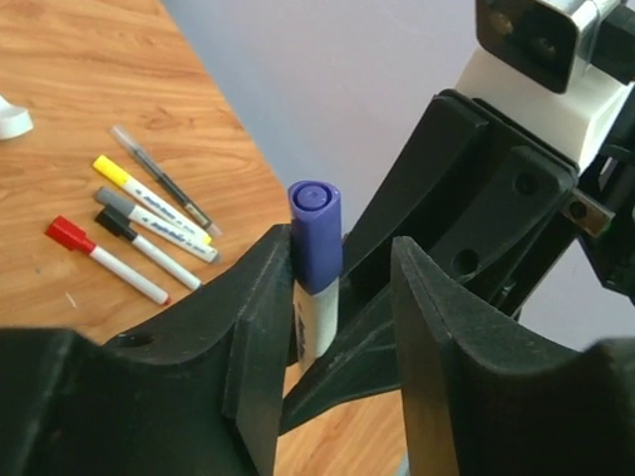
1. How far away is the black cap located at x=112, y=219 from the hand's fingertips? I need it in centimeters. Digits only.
32.9
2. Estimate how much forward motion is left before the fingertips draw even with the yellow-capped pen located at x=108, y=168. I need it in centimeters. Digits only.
21.5
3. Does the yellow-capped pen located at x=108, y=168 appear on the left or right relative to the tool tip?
left
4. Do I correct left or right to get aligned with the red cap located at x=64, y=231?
left
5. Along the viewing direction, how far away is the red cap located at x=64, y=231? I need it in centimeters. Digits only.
38.0
